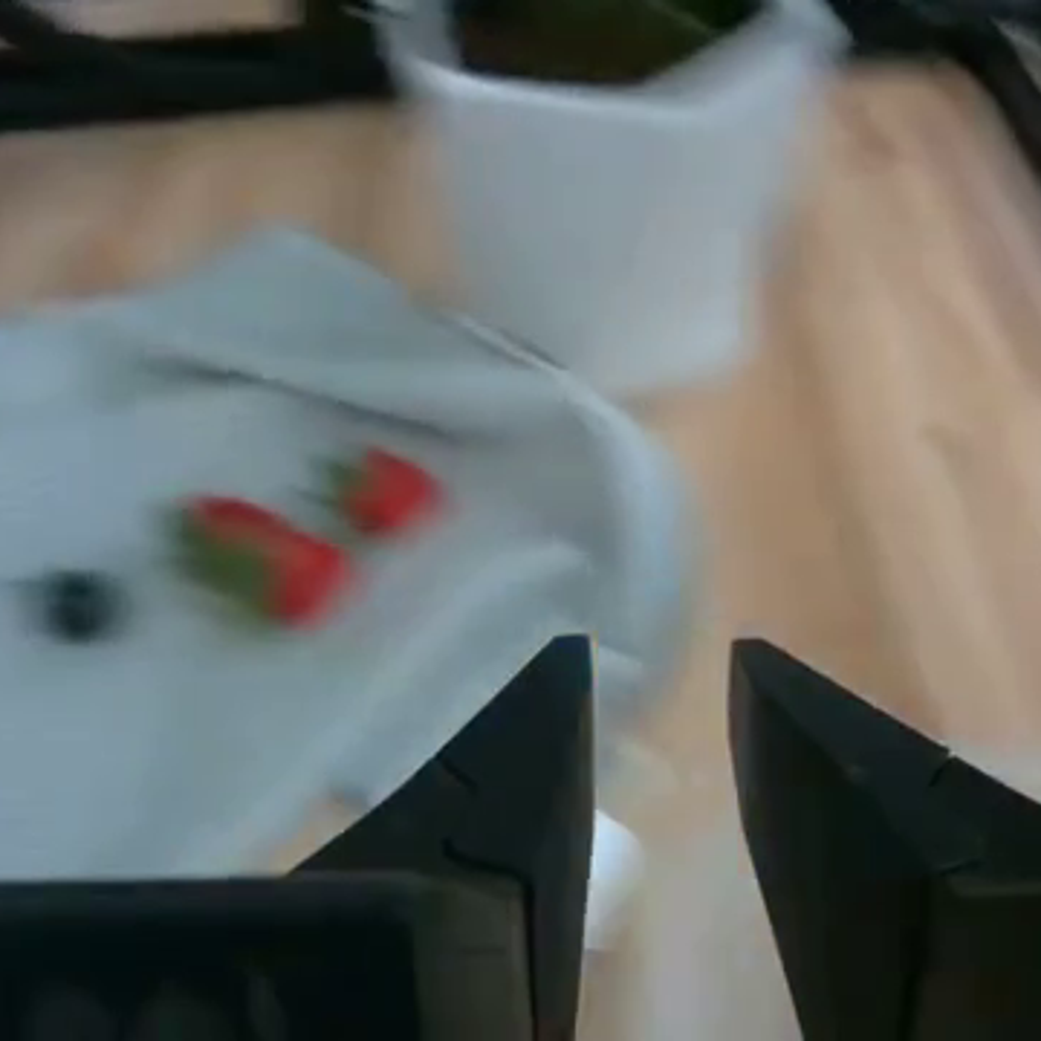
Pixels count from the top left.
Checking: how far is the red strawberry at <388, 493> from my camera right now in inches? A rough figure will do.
13
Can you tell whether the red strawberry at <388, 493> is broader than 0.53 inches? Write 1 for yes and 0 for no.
1
